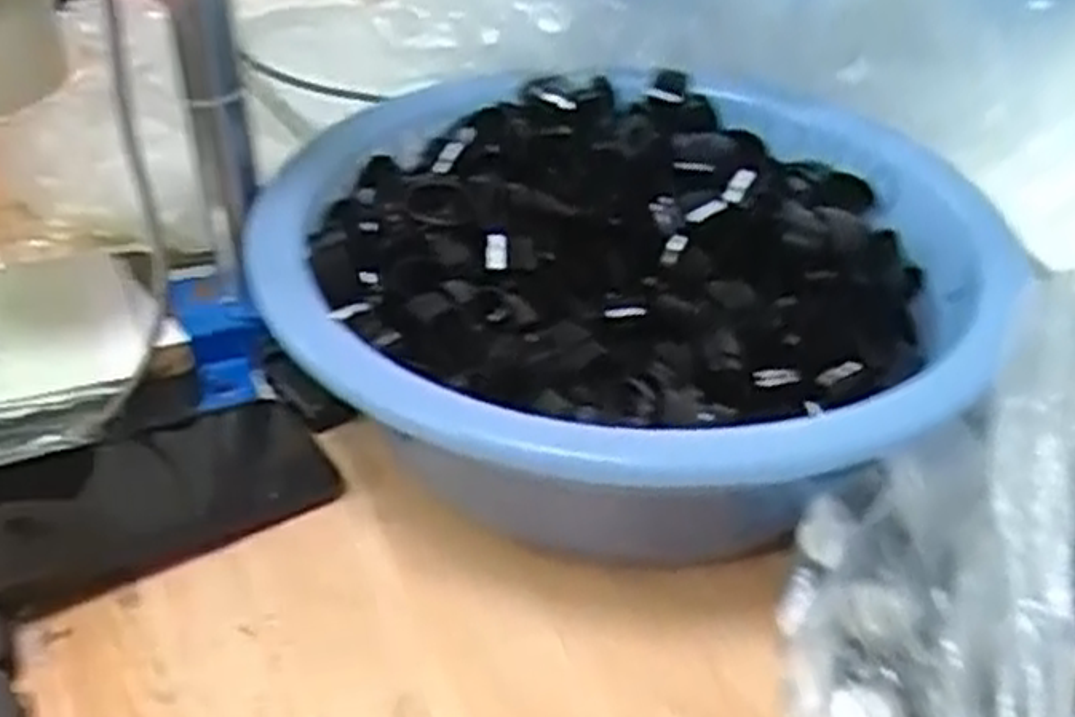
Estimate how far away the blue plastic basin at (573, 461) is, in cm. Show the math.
Endpoints: (244, 247), (1029, 281)
True span ≈ 38.9 cm
Span in pixels = √((1029 - 244)² + (281 - 247)²) = 786 px
Focal length ≈ 1110 px
Distance = focal length × true span / span in pixels = 1110 × 38.9 / 786 = 54.9 cm
